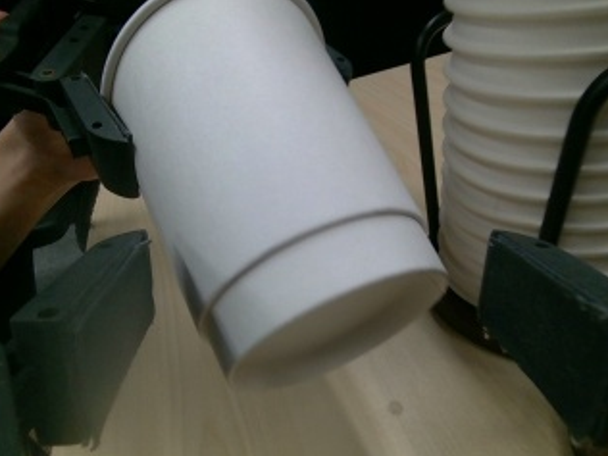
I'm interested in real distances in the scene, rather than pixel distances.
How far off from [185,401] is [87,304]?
5.88 inches

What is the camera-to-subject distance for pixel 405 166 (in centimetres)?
33.5

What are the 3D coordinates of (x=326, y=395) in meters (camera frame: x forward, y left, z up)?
(0.187, -0.010, -0.075)

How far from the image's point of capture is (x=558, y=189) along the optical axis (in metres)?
0.14

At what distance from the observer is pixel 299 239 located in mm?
86

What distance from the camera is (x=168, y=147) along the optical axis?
101mm

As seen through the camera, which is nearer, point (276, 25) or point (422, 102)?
point (276, 25)

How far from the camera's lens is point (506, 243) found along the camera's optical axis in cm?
8.9

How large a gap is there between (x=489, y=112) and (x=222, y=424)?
165 mm

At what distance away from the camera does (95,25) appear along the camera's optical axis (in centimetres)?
14.9

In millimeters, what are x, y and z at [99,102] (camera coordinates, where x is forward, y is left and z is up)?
(118, 60, 37)

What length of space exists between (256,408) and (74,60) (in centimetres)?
15.7

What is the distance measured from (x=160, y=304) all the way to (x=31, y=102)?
0.15m

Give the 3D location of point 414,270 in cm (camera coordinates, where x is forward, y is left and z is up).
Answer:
(9.0, -2.3, -0.9)

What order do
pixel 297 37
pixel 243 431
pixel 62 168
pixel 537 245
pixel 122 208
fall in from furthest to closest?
1. pixel 122 208
2. pixel 62 168
3. pixel 243 431
4. pixel 297 37
5. pixel 537 245

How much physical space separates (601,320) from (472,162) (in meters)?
0.11

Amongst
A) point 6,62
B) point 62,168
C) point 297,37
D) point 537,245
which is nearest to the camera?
point 537,245

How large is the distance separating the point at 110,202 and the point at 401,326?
32.0 cm

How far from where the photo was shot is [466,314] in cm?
19.7

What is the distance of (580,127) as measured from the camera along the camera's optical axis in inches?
4.93

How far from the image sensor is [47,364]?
60 mm

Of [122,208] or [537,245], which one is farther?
[122,208]

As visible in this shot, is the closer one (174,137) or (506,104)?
(174,137)
